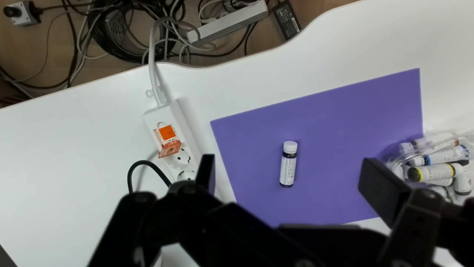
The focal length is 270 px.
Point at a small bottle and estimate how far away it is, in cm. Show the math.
Location: (288, 166)
Edges: (285, 187), (291, 140)
Apparent size = sqrt((291 - 285)**2 + (187 - 140)**2) = 47 px
True size ~ 8.4 cm
Distance from the camera = focal length * true size / apparent size = 270 * 8.4 / 47 = 48.3 cm
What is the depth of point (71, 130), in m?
0.464
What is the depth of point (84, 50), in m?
1.190
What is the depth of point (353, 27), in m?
0.385
